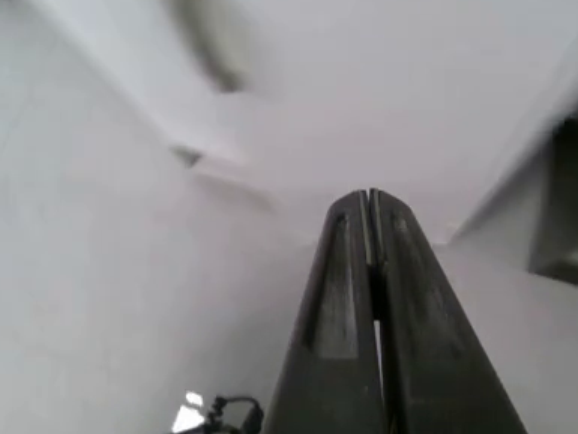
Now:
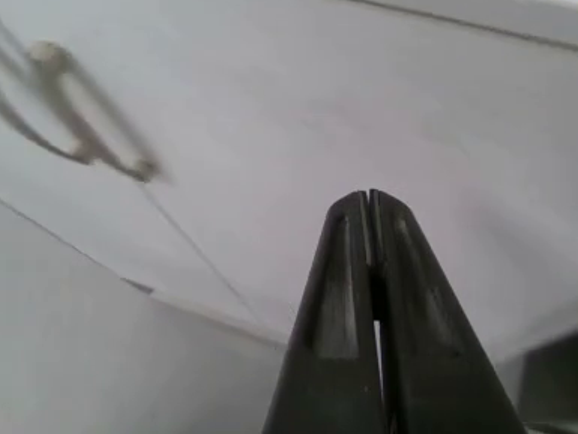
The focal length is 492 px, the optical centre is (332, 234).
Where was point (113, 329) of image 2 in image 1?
[160, 201]
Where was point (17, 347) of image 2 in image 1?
[75, 219]
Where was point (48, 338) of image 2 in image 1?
[103, 211]
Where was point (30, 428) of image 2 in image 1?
[95, 287]
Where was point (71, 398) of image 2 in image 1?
[128, 261]
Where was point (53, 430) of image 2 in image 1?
[115, 288]
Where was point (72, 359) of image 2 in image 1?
[126, 228]
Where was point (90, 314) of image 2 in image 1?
[139, 189]
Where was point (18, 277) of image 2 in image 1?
[69, 158]
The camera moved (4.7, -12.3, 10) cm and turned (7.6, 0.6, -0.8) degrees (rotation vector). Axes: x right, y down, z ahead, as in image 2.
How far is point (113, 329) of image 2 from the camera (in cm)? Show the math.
In image 1: (160, 201)
Lens distortion: small
Corrected for the turn = (160, 201) rotated by (-7.6, -0.6, 0.8) degrees = (154, 264)
Disparity in y = 264 − 329 = -65 px
Pixels from centre = 264 − 234 = 30 px
Depth = (focal length × move down − pixels from centre × move ahead) ÷ disparity = (492 × (-12.3) − 30 × 10) ÷ (-65) = (-6051.6 − 300) ÷ (-65) = -6351.6 ÷ (-65) = 97.7 cm
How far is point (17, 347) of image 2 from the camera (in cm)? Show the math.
In image 1: (75, 219)
Lens distortion: small
Corrected for the turn = (75, 219) rotated by (-7.6, -0.6, 0.8) degrees = (67, 281)
Disparity in y = 281 − 347 = -66 px
Pixels from centre = 281 − 234 = 47 px
Depth = (focal length × move down − pixels from centre × move ahead) ÷ disparity = (492 × (-12.3) − 47 × 10) ÷ (-66) = (-6051.6 − 470) ÷ (-66) = -6521.6 ÷ (-66) = 98.8 cm
